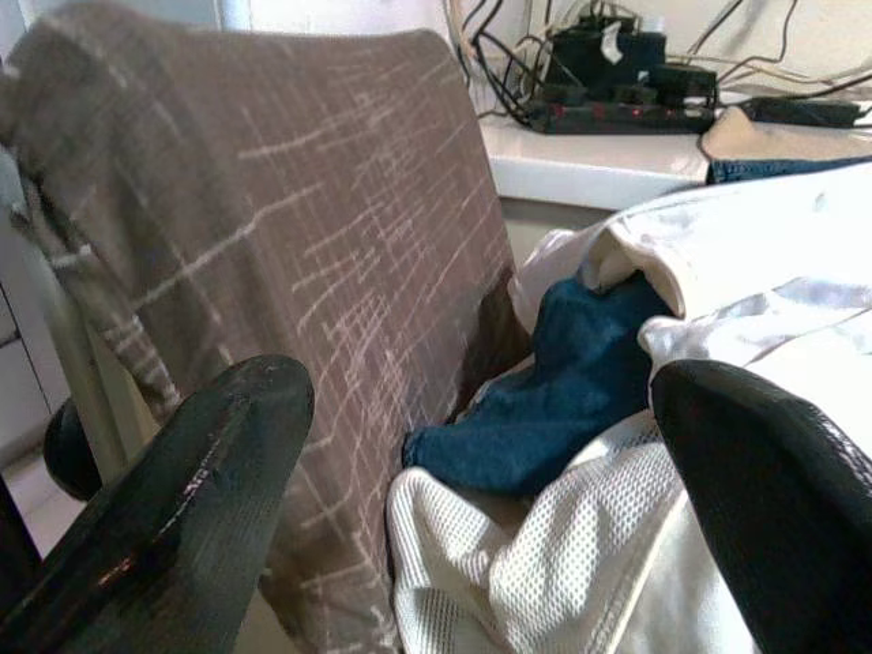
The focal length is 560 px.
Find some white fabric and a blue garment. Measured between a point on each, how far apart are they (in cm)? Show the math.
White fabric: at (758, 265), depth ≈ 26.3 cm
Blue garment: at (542, 412), depth ≈ 28.9 cm
Gap across the image ≈ 12.2 cm
Depth gap = 28.9 − 26.3 = 2.6 cm
Straight-line distance = √(gap across the image² + depth gap²) = √(12.2² + 2.6²) = 12.5 cm
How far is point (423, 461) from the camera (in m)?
0.293
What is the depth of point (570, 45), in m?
0.780
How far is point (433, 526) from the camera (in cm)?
24.8
